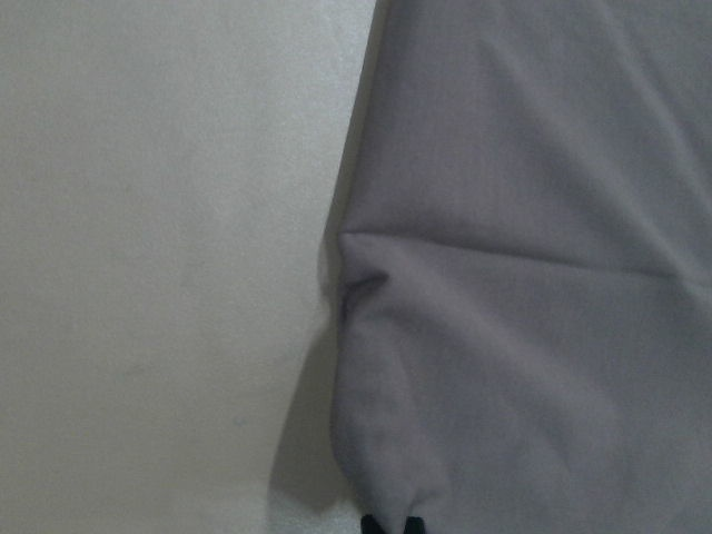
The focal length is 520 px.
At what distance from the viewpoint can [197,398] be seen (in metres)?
0.159

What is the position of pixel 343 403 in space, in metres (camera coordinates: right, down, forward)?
(-0.004, 0.042, 0.163)

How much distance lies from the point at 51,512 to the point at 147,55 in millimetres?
136

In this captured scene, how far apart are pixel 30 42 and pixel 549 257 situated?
0.191 meters

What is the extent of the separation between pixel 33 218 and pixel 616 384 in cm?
22.3

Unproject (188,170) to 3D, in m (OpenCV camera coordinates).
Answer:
(-0.052, -0.031, 0.161)

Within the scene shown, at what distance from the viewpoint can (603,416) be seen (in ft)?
0.696

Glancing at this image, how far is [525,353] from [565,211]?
0.061 meters

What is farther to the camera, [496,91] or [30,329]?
[496,91]

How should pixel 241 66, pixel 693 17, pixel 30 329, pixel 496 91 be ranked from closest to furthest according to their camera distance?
pixel 30 329 < pixel 241 66 < pixel 496 91 < pixel 693 17

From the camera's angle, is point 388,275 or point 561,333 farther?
point 561,333

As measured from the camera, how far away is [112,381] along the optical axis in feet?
0.493

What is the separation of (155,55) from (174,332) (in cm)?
8.5

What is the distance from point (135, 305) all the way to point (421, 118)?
117mm

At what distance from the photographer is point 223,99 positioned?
0.546 ft

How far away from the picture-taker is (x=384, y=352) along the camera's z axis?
172 mm

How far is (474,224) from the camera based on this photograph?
0.639ft

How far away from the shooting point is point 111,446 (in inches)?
5.87

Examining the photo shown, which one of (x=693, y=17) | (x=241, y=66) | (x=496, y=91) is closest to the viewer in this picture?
(x=241, y=66)

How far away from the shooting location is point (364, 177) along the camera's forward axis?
0.592 ft

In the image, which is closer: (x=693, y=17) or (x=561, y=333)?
(x=561, y=333)

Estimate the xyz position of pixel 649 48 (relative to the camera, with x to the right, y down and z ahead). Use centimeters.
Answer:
(13.7, -10.4, 24.1)

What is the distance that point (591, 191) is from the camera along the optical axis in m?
0.216
